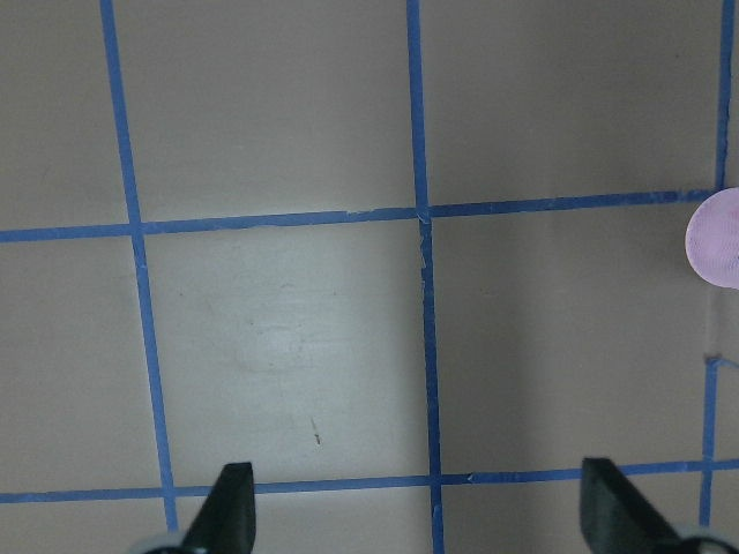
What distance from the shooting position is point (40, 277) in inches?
17.96

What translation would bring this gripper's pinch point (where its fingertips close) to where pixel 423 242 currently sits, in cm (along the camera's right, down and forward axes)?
(3.0, -8.8, 28.6)

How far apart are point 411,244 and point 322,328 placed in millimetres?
105

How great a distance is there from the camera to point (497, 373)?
463mm

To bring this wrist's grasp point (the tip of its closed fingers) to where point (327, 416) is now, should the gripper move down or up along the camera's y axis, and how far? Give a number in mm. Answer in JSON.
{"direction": "down", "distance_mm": 63}

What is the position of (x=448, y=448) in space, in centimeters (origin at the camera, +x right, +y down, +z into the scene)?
(6.7, 15.0, 47.5)

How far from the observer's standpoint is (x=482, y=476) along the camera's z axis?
0.479 metres

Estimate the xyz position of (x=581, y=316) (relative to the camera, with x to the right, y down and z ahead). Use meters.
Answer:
(0.177, 0.032, 0.454)

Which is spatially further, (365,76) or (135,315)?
(135,315)

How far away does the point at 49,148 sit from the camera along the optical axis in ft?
1.442

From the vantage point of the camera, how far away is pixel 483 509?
0.484 meters

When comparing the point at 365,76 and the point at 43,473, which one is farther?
the point at 43,473

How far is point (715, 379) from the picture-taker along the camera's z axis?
0.460 meters

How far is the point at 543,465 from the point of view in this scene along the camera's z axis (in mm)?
476

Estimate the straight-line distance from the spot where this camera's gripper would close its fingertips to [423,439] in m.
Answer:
0.327

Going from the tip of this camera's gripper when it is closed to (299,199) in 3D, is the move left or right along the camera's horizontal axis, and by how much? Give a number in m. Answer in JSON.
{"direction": "left", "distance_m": 0.073}

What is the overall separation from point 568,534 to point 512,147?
0.350 meters

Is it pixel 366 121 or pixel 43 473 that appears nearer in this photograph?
pixel 366 121

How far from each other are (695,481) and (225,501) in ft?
1.625

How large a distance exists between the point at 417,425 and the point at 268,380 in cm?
13.7

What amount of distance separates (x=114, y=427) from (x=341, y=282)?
9.54 inches

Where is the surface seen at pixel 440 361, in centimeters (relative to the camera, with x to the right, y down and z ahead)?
(5.9, 7.1, 46.3)

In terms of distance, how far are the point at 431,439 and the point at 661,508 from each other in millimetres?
218

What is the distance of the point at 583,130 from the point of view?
0.429m

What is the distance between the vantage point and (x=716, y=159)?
431 millimetres
